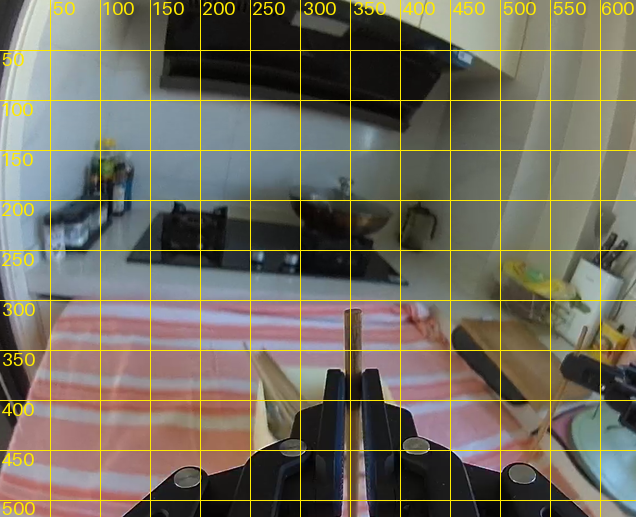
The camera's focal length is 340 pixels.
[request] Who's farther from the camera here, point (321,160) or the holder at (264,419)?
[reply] point (321,160)
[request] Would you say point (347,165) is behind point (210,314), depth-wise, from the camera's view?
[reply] Yes.
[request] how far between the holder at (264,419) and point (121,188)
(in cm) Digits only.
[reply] 98.5
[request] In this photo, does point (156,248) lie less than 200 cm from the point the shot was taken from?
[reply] Yes.
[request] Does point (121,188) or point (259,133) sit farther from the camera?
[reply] point (259,133)
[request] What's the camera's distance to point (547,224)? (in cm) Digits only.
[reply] 94.8
